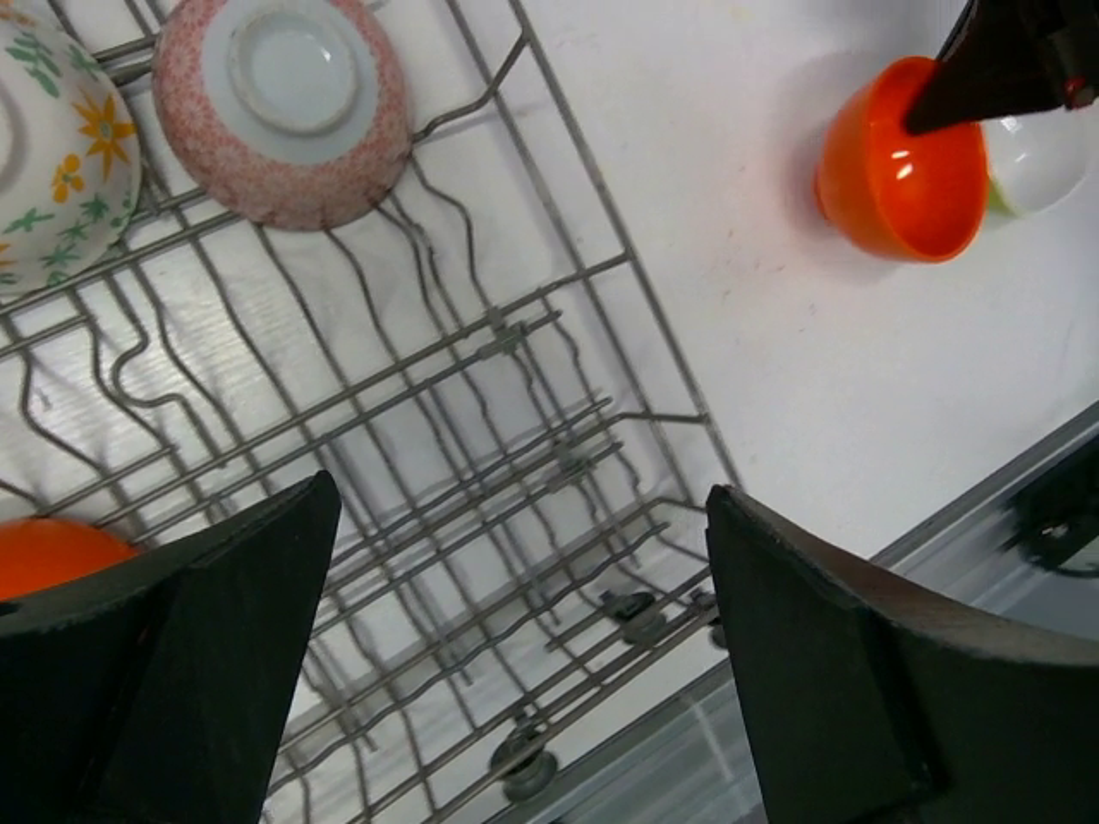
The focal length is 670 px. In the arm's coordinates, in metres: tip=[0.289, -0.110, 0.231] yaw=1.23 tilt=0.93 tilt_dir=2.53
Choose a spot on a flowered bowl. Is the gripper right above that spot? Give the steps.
Flowered bowl: pixel (71, 170)
Spot straight below the gripper: (398, 447)
Error right in the image ≈ -0.135 m
Error up in the image ≈ 0.111 m
Image right, in the arm's axes = (cos(yaw), sin(yaw)) = (cos(1.23), sin(1.23)) = (0.334, 0.942)
Image up, in the arm's axes = (-sin(yaw), cos(yaw)) = (-0.942, 0.334)
Move = error right × image right + error up × image up = -0.135 × (0.334, 0.942) + 0.111 × (-0.942, 0.334) = (-0.150, -0.090) m
Target = tip + move = (0.289, -0.110) + (-0.150, -0.090) = (0.139, -0.200) m
Distance to move = √((-0.150)² + (-0.090)²) = 0.175 m
Lined up (within 0.02 m)? 0.175 ≥ 0.02, so no
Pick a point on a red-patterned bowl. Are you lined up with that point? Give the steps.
Red-patterned bowl: pixel (280, 93)
Spot straight below the gripper: (398, 447)
Error right in the image ≈ -0.058 m
Error up in the image ≈ 0.147 m
Image right, in the arm's axes = (cos(yaw), sin(yaw)) = (cos(1.23), sin(1.23)) = (0.334, 0.942)
Image up, in the arm's axes = (-sin(yaw), cos(yaw)) = (-0.942, 0.334)
Move = error right × image right + error up × image up = -0.058 × (0.334, 0.942) + 0.147 × (-0.942, 0.334) = (-0.158, -0.006) m
Target = tip + move = (0.289, -0.110) + (-0.158, -0.006) = (0.131, -0.116) m
Distance to move = √((-0.158)² + (-0.006)²) = 0.158 m
Lined up (within 0.02 m)? 0.158 ≥ 0.02, so no
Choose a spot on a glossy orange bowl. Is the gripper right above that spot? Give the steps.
Glossy orange bowl: pixel (905, 196)
Spot straight below the gripper: (398, 447)
Error right in the image ≈ 0.299 m
Error up in the image ≈ 0.157 m
Image right, in the arm's axes = (cos(yaw), sin(yaw)) = (cos(1.23), sin(1.23)) = (0.334, 0.942)
Image up, in the arm's axes = (-sin(yaw), cos(yaw)) = (-0.942, 0.334)
Move = error right × image right + error up × image up = 0.299 × (0.334, 0.942) + 0.157 × (-0.942, 0.334) = (-0.048, 0.334) m
Target = tip + move = (0.289, -0.110) + (-0.048, 0.334) = (0.241, 0.224) m
Distance to move = √((-0.048)² + 0.334²) = 0.337 m
Lined up (within 0.02 m)? 0.337 ≥ 0.02, so no
